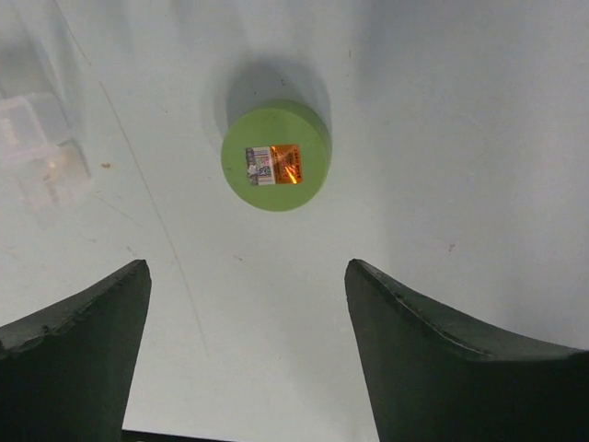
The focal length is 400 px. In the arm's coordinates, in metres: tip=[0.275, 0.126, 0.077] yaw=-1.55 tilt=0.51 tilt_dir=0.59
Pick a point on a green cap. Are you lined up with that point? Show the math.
Green cap: pixel (277, 157)
Spot straight below the gripper: (276, 216)
Error right in the picture ≈ 0.000 m
Error up in the picture ≈ 0.030 m
Picture right, in the arm's axes = (cos(yaw), sin(yaw)) = (cos(-1.55), sin(-1.55)) = (0.021, -1.000)
Picture up, in the arm's axes = (-sin(yaw), cos(yaw)) = (1.000, 0.021)
Move = error right × picture right + error up × picture up = 0.000 × (0.021, -1.000) + 0.030 × (1.000, 0.021) = (0.030, 0.001) m
Target = tip + move = (0.275, 0.126) + (0.030, 0.001) = (0.305, 0.127) m
Length of the move = √(0.030² + 0.001²) = 0.030 m
Lined up (within 0.02 m)? 0.030 ≥ 0.02, so no
